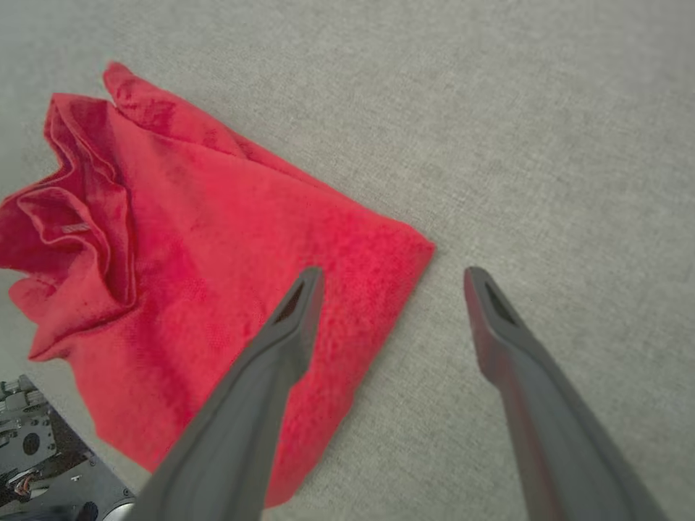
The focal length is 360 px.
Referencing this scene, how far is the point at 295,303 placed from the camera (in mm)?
94

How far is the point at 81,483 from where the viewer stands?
0.451 meters

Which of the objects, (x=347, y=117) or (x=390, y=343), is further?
(x=347, y=117)

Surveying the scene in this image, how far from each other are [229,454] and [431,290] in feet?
0.428

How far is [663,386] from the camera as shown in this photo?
140 mm

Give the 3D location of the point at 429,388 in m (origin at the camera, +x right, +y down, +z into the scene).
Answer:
(0.039, 0.061, 0.165)

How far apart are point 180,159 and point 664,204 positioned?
0.818ft

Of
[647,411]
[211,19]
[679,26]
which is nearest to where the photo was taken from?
[647,411]

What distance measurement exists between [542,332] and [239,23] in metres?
0.283

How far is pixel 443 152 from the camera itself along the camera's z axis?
0.192m

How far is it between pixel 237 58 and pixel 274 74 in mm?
33

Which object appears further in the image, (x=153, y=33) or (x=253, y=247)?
(x=153, y=33)

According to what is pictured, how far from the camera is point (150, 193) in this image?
7.67 inches

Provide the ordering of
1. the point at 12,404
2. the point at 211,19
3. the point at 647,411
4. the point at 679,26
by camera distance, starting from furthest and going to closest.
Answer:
the point at 12,404, the point at 211,19, the point at 679,26, the point at 647,411

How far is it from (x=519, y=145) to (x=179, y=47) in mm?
245

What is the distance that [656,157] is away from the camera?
16.6 cm

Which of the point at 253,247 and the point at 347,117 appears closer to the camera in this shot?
the point at 253,247

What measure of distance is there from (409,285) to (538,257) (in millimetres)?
66

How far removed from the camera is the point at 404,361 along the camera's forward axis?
0.561ft

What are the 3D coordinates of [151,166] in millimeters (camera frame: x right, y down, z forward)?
(-101, -49, 193)

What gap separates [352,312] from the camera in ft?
0.537

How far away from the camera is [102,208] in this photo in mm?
196

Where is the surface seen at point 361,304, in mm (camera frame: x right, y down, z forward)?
(7, 20, 164)
